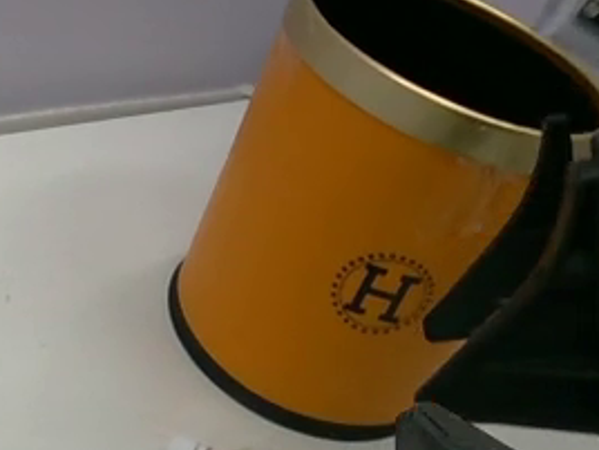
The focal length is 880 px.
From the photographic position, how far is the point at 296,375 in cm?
61.0

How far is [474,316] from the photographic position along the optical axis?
1.427 ft

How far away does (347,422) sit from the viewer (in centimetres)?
63.4

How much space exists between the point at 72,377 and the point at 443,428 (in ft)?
1.610

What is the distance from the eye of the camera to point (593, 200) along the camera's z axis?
0.318 m

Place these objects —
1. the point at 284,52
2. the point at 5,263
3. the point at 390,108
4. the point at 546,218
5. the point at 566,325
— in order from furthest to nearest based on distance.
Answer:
the point at 5,263
the point at 284,52
the point at 390,108
the point at 546,218
the point at 566,325

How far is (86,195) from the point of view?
0.754 metres

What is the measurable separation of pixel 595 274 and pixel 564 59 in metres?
0.359

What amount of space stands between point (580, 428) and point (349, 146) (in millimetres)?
236

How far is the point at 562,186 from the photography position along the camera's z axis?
0.416m

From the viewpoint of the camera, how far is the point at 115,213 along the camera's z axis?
2.459 ft

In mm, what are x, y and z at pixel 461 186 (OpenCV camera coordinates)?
(92, -21, 526)

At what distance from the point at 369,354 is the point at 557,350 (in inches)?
10.36

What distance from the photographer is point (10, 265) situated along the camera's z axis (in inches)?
25.28

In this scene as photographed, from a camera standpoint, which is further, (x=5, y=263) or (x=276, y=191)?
(x=5, y=263)

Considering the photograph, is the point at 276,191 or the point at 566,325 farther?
the point at 276,191

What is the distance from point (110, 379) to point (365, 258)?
19.5 centimetres

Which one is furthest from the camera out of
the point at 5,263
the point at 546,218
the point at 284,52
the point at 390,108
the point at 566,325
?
the point at 5,263

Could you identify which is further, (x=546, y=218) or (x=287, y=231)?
(x=287, y=231)

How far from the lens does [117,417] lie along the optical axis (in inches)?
22.34

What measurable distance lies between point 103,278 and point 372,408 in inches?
8.98

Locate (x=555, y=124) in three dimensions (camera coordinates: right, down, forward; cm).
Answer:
(11.4, -4.4, 42.0)

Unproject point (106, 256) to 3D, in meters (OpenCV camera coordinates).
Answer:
(-0.157, 0.025, 0.698)
